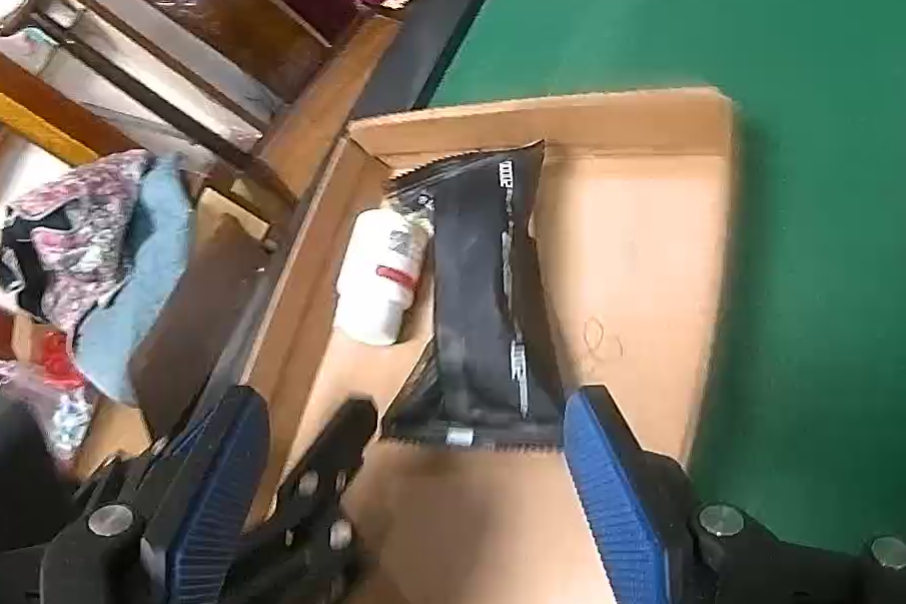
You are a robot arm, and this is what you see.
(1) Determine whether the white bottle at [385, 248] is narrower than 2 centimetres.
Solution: no
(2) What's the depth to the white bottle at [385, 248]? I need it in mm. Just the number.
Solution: 275
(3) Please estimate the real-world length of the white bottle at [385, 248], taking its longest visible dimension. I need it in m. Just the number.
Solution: 0.060
